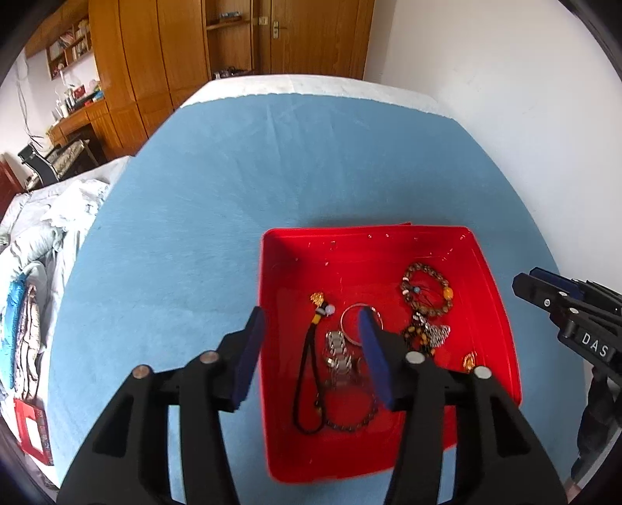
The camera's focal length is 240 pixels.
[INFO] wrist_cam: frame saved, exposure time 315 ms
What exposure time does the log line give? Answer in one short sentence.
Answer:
The log line gives an exposure time of 315 ms.
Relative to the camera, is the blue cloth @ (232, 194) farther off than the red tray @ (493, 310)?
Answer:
yes
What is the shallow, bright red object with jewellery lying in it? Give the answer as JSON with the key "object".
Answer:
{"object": "tray"}
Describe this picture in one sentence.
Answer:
A black gripper with open jaws is over a red tray of bracelets and other jewellery on a blue-covered surface, with a bed and wooden cabinets in the background.
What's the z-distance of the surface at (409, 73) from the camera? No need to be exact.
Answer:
956 mm
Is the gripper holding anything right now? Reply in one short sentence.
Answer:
No, the gripper's black jaws are open and not holding anything.
